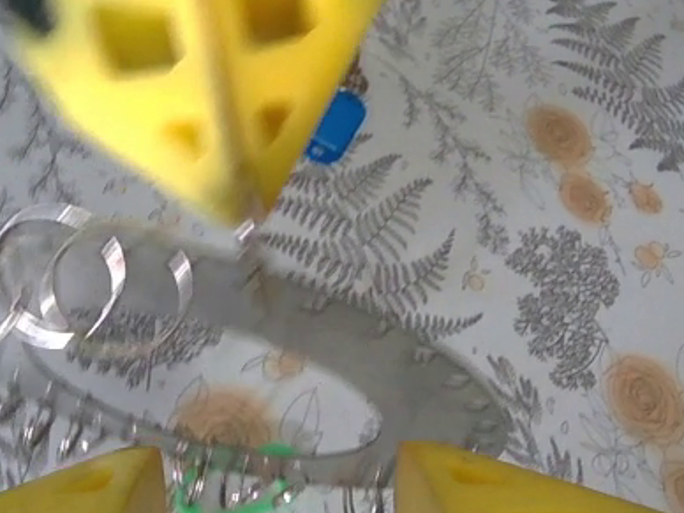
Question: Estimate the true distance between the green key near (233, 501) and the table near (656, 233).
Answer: It comes to 26.1 cm.

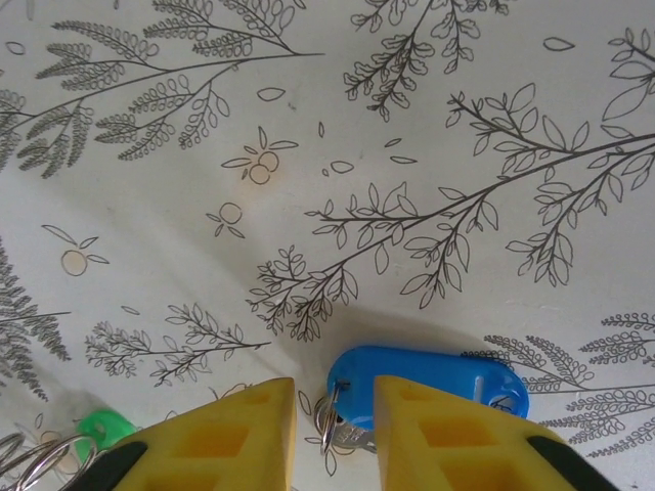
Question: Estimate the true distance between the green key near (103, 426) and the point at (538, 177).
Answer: It comes to 14.2 cm.

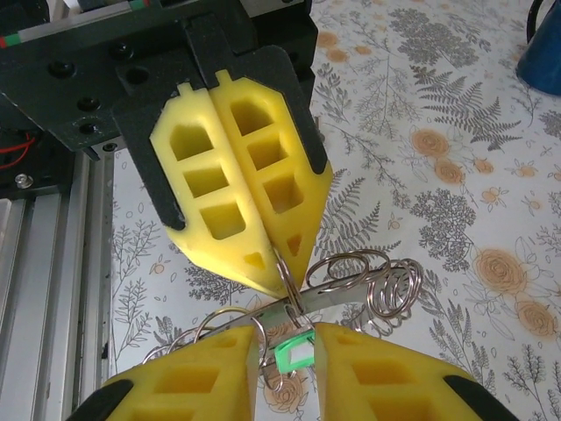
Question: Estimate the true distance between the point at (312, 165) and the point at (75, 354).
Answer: It comes to 24.2 cm.

